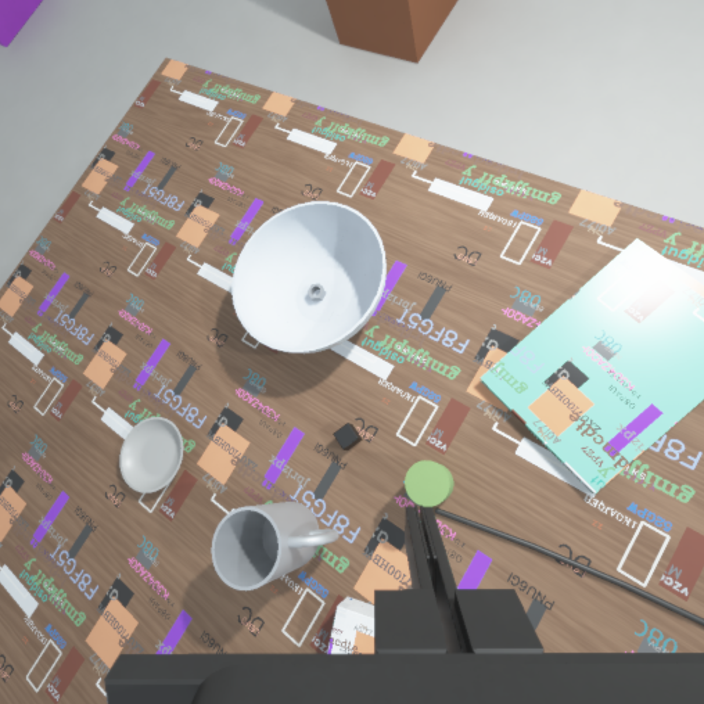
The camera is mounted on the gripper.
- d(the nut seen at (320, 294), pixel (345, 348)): 74 millimeters
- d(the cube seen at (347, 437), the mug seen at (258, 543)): 151 millimeters
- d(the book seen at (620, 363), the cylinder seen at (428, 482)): 222 millimeters
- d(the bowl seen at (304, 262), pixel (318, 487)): 277 millimeters
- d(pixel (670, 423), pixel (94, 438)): 666 millimeters
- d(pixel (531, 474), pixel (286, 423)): 273 millimeters
